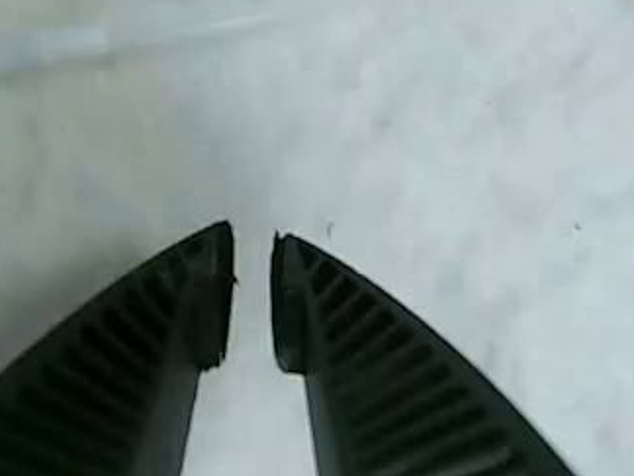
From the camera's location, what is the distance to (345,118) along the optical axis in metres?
0.152

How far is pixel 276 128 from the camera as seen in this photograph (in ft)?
0.493

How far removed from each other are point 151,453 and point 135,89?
0.068 metres

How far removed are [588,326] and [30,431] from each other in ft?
0.340

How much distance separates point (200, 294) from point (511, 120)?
0.066 meters

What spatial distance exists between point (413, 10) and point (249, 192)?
4.2 cm

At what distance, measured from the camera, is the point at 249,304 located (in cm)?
15.5

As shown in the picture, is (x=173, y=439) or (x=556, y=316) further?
(x=556, y=316)

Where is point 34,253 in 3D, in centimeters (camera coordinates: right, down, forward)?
(-4.7, 0.3, 14.7)

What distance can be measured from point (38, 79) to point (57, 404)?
0.064 metres

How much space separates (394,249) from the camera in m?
0.156

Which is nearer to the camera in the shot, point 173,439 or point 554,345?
point 173,439

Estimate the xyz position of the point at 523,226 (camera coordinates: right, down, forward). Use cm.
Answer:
(3.7, -0.2, 15.9)

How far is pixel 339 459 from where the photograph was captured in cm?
9.2

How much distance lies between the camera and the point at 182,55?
5.76 inches

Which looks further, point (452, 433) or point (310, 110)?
point (310, 110)

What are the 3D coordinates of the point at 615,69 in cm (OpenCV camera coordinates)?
(5.4, -3.0, 15.8)

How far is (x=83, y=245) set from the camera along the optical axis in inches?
5.82

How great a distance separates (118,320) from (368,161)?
5.5cm

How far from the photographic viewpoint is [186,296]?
0.124 meters

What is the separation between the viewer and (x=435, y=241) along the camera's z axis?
0.516 feet
